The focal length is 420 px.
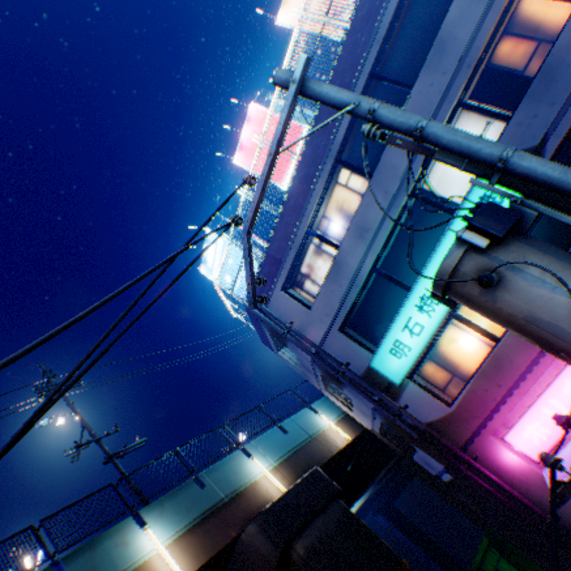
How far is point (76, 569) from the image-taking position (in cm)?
1035

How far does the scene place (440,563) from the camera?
5183 centimetres

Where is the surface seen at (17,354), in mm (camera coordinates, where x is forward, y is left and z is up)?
(2060, 1419, -370)

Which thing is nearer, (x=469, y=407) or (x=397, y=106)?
(x=469, y=407)

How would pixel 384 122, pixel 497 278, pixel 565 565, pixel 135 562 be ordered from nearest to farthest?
pixel 497 278 → pixel 384 122 → pixel 135 562 → pixel 565 565

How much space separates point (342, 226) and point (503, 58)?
6.60 metres

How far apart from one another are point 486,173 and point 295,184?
12.8 metres

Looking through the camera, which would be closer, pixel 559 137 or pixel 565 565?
pixel 559 137

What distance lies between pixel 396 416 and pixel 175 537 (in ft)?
27.6

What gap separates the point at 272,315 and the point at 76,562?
35.2ft

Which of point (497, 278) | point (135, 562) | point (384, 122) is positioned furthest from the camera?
point (135, 562)

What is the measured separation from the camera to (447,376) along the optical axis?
47.9ft

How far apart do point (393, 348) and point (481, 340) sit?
2.68m

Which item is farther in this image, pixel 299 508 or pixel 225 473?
pixel 225 473

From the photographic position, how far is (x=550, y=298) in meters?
3.53

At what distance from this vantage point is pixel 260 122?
19300mm

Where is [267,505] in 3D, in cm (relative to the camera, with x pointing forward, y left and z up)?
(1362, 65, -750)

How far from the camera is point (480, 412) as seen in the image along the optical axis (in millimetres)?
13507

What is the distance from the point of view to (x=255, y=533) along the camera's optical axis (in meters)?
12.9

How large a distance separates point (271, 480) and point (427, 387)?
6820 millimetres

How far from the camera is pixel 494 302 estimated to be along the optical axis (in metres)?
3.78

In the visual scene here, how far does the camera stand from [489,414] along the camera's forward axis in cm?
1336

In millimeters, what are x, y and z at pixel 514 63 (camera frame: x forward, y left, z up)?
(12720, -6190, 6013)
